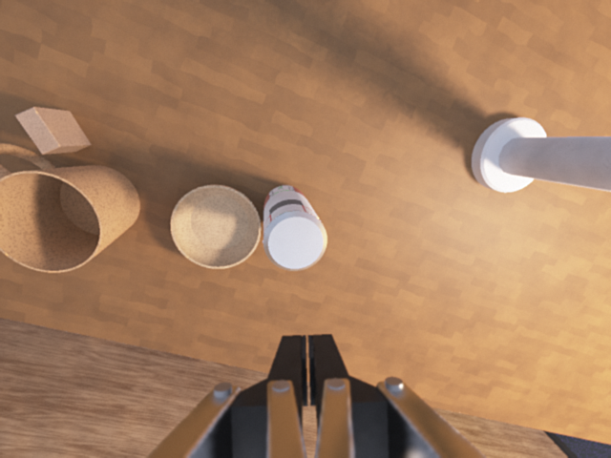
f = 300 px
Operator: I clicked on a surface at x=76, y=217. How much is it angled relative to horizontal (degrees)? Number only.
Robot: 1
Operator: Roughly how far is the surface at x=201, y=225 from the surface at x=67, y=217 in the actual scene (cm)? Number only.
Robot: 14.5
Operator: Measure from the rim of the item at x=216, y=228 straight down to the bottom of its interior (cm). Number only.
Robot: 2.4
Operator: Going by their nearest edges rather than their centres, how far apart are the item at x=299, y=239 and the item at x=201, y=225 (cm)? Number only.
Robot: 0.6
